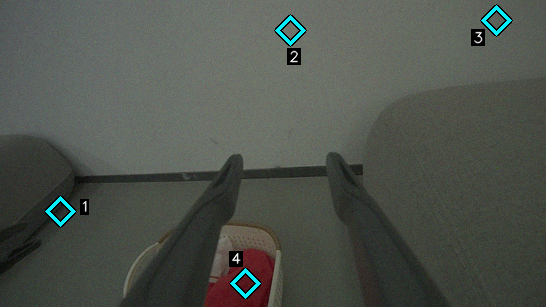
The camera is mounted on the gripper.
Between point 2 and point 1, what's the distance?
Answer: Around 1165 mm, point to point.
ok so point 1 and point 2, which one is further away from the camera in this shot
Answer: That's point 1.
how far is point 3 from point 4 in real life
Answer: 698 mm
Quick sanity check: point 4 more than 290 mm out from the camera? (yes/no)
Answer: Yes.
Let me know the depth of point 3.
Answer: Its depth is about 372 mm.
